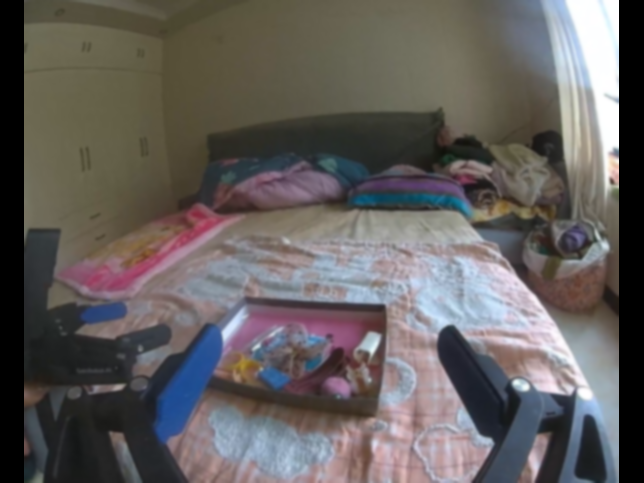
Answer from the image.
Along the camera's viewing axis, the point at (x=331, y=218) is 1.23 m out.
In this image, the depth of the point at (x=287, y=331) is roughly 0.42 m.
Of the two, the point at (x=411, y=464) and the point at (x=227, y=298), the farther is the point at (x=227, y=298).
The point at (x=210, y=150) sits 2.37 m from the camera.
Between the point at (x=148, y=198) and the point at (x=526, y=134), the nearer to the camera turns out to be the point at (x=526, y=134).
